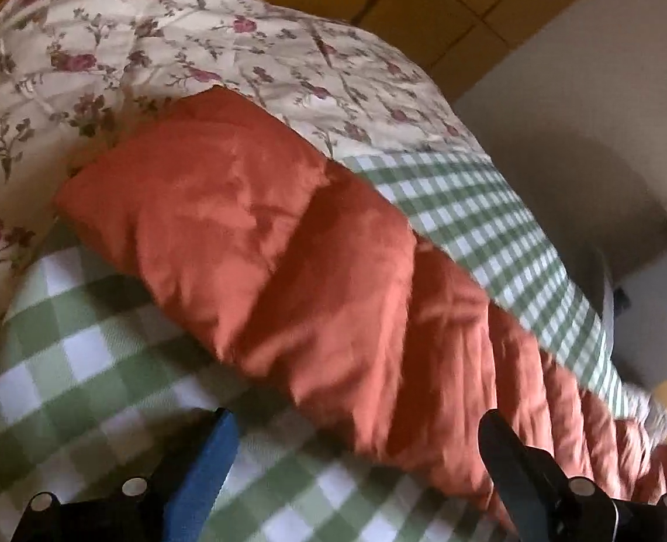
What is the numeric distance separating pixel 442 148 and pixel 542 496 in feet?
1.120

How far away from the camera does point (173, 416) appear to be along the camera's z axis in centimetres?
11.0

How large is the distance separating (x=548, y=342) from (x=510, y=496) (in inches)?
10.31

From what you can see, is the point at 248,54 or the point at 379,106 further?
the point at 379,106

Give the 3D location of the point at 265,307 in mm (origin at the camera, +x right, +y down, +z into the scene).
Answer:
(-23, 12, 118)

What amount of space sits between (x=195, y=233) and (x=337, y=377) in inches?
2.63

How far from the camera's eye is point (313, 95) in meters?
0.266

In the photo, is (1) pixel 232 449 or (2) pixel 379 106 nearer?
(1) pixel 232 449

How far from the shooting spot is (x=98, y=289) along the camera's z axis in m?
0.117

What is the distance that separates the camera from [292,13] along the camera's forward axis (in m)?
0.351

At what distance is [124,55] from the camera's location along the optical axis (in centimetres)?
18.1

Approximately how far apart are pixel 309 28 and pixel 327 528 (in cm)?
44.5

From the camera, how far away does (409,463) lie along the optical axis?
0.397 feet

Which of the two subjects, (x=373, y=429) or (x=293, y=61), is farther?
(x=293, y=61)

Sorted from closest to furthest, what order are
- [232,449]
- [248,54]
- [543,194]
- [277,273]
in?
[232,449] < [277,273] < [248,54] < [543,194]

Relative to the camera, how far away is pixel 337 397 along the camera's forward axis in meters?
0.113

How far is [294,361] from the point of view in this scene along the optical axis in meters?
0.111

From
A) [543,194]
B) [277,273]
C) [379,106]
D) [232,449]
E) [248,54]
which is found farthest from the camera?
[543,194]

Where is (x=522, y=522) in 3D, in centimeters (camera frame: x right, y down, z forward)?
(4.8, 6.2, 6.4)

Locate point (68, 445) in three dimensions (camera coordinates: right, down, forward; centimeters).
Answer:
(-9.0, 5.3, 8.4)

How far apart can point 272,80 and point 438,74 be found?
2.736 ft

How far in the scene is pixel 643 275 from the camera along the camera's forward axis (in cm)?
70.7

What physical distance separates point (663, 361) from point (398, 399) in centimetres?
110.1
